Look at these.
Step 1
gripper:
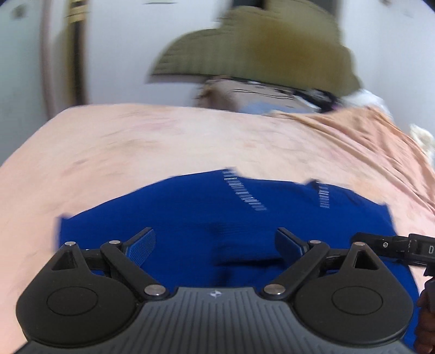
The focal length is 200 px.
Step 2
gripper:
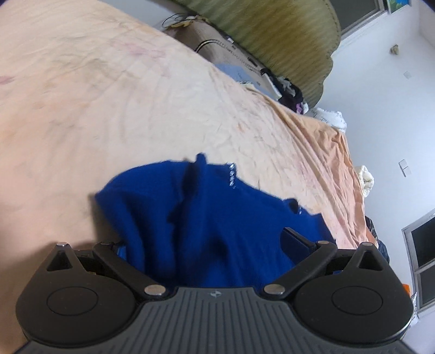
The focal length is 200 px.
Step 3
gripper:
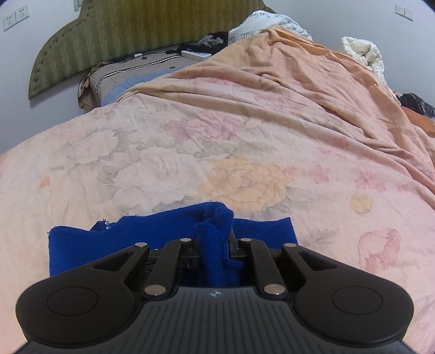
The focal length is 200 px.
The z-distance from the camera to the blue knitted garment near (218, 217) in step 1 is 0.254 m.
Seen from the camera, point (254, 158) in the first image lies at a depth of 0.401 m.
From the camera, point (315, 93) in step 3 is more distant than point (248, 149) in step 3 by 0.079 m.
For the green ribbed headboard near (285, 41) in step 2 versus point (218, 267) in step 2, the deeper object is the green ribbed headboard near (285, 41) in step 2.
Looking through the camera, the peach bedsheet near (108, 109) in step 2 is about 0.167 m away.
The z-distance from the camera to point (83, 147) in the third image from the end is 0.346 m.
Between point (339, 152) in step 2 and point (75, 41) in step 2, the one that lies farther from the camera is point (339, 152) in step 2.
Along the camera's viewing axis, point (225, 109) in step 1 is 0.983 m out.
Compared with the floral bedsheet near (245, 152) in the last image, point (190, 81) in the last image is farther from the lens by 0.121 m.
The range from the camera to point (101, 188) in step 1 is 0.271 m.
